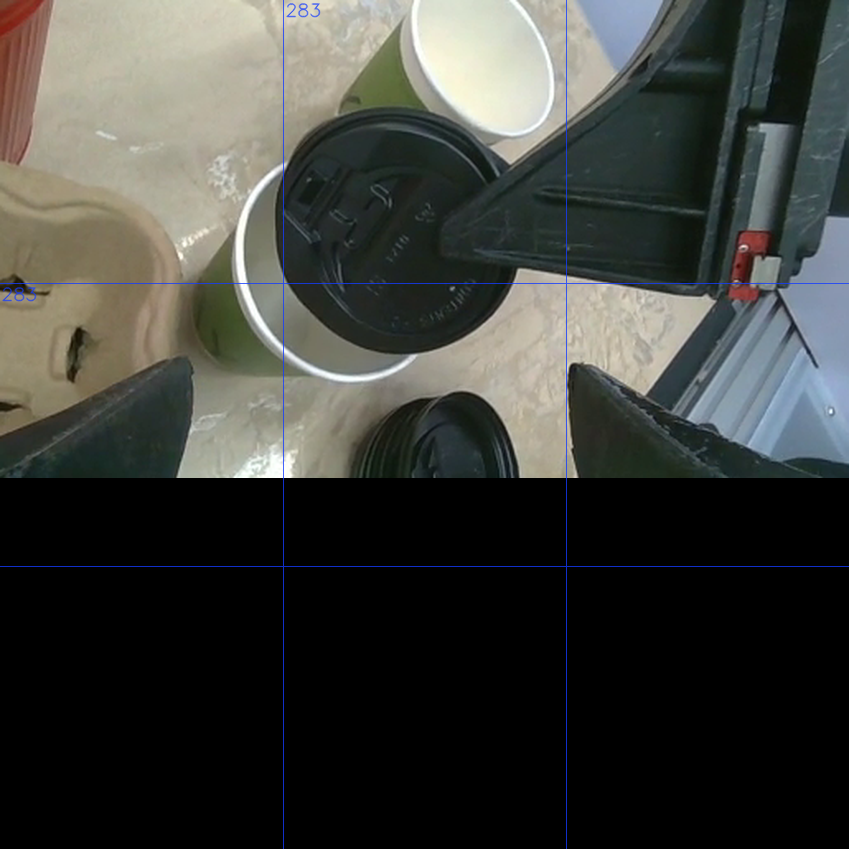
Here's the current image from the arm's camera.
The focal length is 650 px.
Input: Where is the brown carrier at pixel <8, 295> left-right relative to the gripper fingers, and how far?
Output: Left: 14.0cm.
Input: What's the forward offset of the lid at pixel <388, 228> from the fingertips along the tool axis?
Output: Approximately 6.4cm.
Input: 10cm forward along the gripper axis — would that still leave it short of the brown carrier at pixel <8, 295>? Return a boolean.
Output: False
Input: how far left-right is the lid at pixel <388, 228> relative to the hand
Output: Right: 0.1cm.
